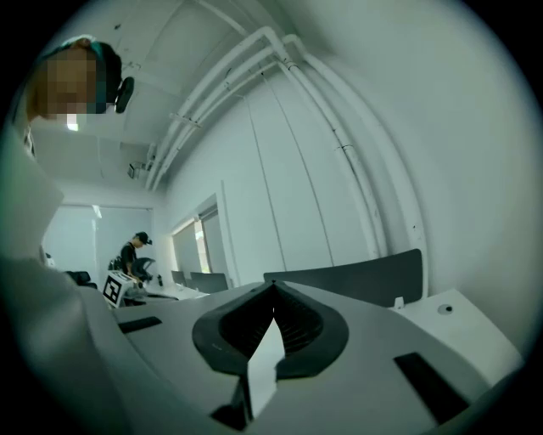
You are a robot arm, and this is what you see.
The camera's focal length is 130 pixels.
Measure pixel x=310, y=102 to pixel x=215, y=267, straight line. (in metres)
Straight line: 1.894 metres.

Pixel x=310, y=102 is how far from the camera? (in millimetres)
Its depth is about 663 millimetres.

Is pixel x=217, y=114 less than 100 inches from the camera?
yep

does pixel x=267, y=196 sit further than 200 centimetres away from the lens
nope

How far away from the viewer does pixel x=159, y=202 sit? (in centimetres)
Estimated at 228.6 centimetres.

